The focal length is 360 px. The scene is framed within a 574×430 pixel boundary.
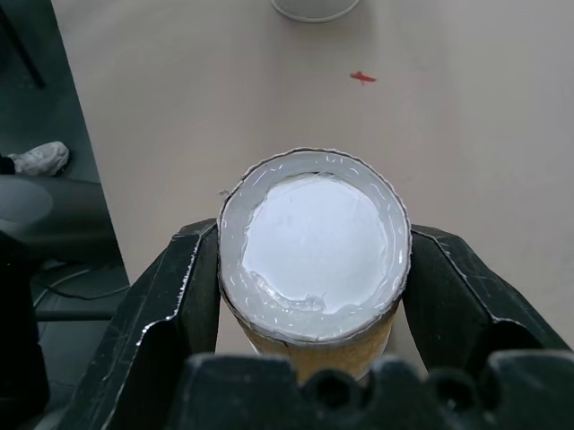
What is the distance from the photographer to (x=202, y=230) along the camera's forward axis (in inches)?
3.58

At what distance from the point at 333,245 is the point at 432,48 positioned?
8.05 inches

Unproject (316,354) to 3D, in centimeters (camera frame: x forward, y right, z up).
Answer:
(8.3, 0.8, -3.3)

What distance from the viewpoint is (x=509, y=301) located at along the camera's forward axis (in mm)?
62

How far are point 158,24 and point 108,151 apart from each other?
0.118 m

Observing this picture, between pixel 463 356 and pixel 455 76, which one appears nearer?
pixel 463 356

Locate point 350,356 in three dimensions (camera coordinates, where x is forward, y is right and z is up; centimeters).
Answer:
(8.7, 1.7, -3.5)

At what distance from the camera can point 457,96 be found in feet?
0.698

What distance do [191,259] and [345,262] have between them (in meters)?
0.038

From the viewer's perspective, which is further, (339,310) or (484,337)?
(339,310)

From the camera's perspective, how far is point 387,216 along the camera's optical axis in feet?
0.307

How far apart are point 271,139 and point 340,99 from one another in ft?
0.166

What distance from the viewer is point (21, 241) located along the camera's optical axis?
341 millimetres

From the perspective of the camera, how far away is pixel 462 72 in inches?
8.76

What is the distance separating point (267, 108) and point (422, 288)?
164 millimetres

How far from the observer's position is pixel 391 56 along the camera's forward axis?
23.4cm

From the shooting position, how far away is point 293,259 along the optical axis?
0.091 meters

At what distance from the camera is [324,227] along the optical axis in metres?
0.095

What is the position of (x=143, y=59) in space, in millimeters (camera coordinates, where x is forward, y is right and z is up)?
(252, -98, 110)

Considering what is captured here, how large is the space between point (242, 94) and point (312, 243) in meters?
0.162

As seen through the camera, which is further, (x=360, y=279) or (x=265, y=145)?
(x=265, y=145)

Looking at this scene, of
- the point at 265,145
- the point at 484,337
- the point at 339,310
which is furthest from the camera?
the point at 265,145

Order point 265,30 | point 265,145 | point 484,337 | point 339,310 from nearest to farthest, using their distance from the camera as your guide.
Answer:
1. point 484,337
2. point 339,310
3. point 265,145
4. point 265,30
